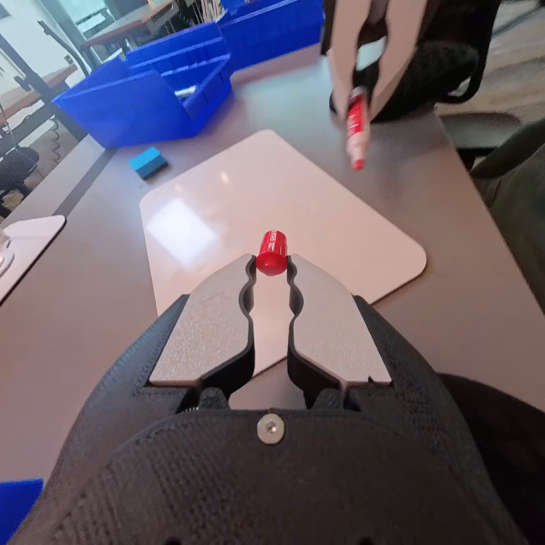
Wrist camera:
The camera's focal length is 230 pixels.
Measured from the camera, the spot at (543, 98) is 122.2 centimeters away.
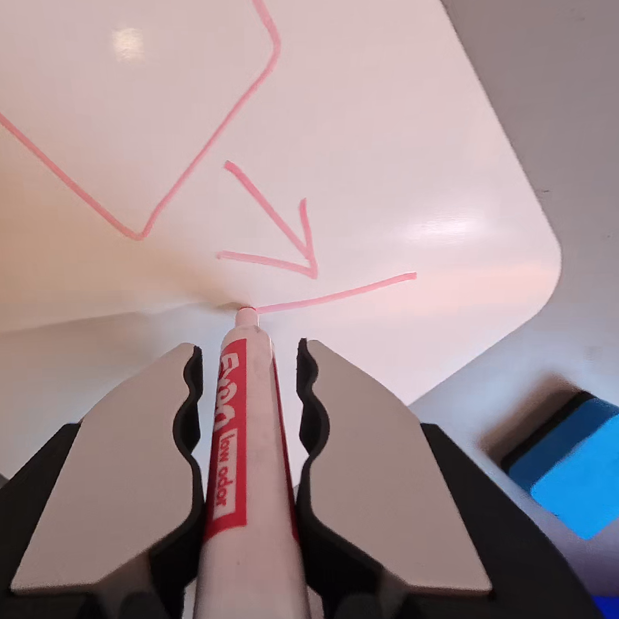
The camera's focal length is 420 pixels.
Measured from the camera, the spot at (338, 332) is 17.1 centimeters away.
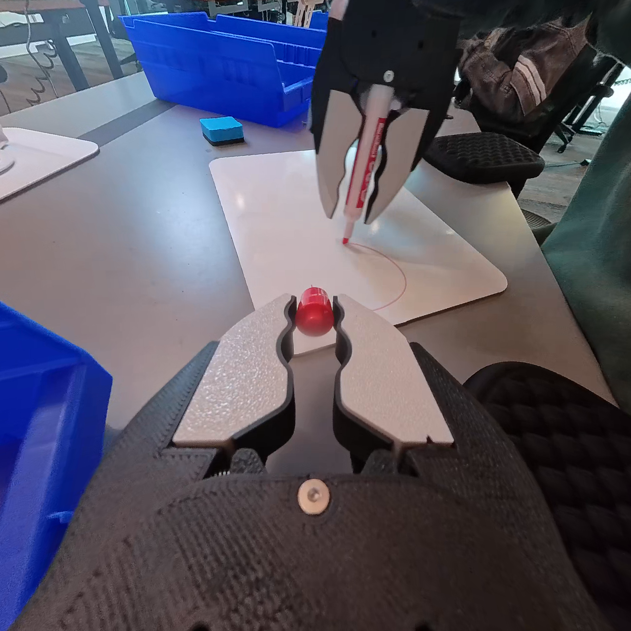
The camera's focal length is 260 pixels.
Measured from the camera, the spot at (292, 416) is 7.8 centimeters away.
